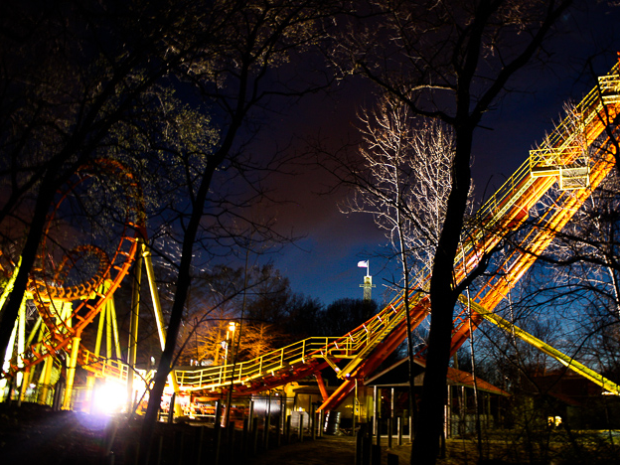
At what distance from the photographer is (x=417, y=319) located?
17.5 m

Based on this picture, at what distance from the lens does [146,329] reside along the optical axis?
29.9m

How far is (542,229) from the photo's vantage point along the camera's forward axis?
6.24 m

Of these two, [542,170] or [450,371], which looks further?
[450,371]

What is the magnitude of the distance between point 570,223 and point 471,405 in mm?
18133

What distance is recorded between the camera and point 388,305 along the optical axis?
1701cm

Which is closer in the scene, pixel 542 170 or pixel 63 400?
pixel 542 170

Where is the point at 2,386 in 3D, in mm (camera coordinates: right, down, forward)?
(-9172, 4580, 14250)

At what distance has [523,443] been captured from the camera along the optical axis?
31.6 feet

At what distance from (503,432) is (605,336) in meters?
5.73

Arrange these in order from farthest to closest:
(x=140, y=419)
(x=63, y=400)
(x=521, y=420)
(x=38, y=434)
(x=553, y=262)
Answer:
(x=63, y=400)
(x=140, y=419)
(x=521, y=420)
(x=38, y=434)
(x=553, y=262)

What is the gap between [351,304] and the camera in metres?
51.7

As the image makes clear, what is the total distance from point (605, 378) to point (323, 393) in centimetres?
1429

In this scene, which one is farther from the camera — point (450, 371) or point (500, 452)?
point (450, 371)

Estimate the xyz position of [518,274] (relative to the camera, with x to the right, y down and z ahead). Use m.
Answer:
(6.25, 1.27, 14.21)

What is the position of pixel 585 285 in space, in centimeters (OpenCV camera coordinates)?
(328, 63, 562)

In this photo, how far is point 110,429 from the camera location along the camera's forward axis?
6.78m

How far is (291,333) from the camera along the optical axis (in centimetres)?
4280

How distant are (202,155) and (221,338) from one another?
2855 cm

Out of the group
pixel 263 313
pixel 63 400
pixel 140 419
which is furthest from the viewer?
pixel 263 313

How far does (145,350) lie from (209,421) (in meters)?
15.8

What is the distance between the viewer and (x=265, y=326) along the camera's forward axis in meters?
35.9

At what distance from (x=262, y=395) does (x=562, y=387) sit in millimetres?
27310
